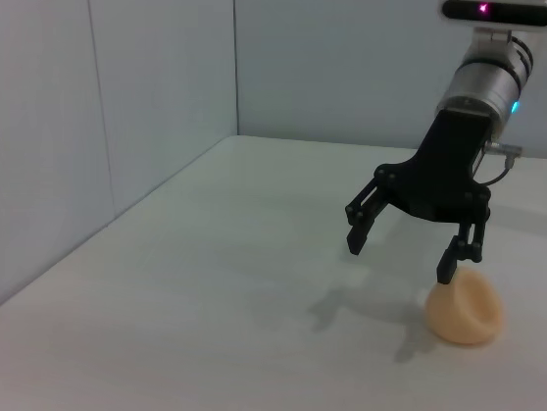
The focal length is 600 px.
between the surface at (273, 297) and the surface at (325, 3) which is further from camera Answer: The surface at (325, 3), it's more distant.
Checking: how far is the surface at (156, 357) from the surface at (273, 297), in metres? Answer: About 0.127 metres.
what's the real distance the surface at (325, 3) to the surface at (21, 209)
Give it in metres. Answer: Around 0.556 metres.
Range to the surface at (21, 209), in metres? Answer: About 0.530 metres.
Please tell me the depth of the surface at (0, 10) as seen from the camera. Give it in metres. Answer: The depth is 0.474 metres.
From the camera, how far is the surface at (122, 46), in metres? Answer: Maybe 0.644 metres.
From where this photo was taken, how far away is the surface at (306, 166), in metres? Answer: About 0.871 metres.
